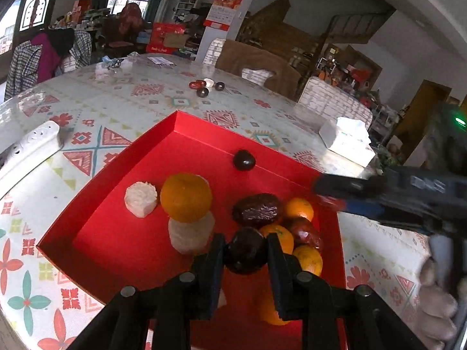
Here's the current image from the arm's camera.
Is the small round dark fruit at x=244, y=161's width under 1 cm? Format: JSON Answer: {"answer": false}
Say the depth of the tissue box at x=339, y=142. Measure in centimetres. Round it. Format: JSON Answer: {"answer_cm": 41}
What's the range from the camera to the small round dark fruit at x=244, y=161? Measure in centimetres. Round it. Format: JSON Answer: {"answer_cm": 24}
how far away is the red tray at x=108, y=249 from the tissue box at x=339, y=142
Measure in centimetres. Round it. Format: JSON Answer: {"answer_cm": 46}
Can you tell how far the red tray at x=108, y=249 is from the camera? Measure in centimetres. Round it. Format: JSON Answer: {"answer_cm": 12}
